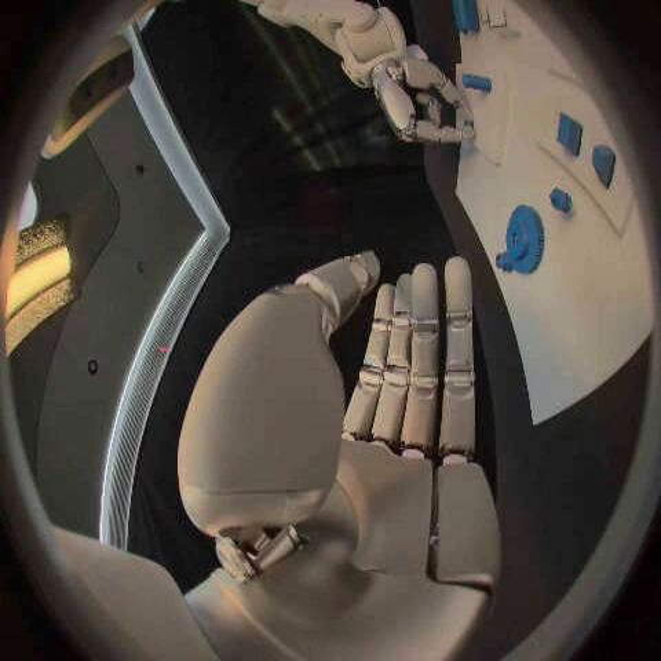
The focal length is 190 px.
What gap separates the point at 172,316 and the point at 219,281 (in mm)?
382

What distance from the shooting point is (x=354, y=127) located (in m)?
0.784

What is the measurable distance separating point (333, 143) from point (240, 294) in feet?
2.941

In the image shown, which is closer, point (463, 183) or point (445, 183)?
point (463, 183)

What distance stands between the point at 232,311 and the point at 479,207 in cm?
107.4

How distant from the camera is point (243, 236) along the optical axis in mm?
1271

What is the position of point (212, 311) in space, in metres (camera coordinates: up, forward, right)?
(0.094, 0.997, -0.735)

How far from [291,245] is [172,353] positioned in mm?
976

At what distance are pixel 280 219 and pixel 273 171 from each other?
0.948ft

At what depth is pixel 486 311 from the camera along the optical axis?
0.253 meters

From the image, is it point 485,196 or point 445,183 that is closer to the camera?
point 485,196

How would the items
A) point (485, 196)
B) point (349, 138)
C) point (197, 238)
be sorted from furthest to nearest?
point (197, 238) → point (349, 138) → point (485, 196)

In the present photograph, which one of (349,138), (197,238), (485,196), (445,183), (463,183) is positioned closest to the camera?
(485,196)

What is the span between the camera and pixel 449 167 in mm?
322

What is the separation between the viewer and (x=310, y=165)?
1.014 m

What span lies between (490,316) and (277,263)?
0.973 metres

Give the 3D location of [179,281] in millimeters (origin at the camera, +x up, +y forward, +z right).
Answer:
(276, 1019, -1068)

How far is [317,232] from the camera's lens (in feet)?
3.163

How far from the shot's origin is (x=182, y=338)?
99.8cm

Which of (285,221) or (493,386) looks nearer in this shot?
(493,386)

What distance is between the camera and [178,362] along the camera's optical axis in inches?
36.06

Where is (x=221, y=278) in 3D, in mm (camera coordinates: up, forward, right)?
(286, 1117, -764)

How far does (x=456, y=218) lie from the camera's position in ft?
1.149
